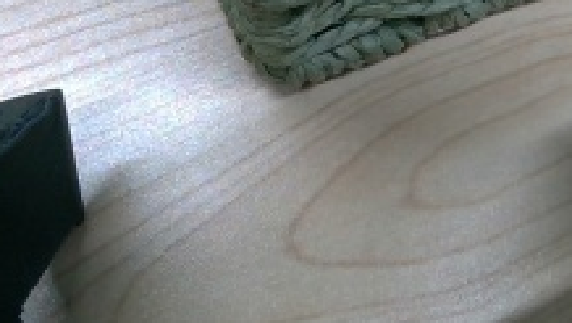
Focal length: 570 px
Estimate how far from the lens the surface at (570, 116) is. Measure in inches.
4.5 inches.
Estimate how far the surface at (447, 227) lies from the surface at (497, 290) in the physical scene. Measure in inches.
About 0.6 inches apart.
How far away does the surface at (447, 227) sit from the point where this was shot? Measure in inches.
The surface at (447, 227) sits about 4.3 inches away.
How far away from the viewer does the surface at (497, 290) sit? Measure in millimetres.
105 millimetres from the camera.
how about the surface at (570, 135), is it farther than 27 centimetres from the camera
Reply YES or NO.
NO
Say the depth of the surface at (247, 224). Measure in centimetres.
About 10.9 centimetres.
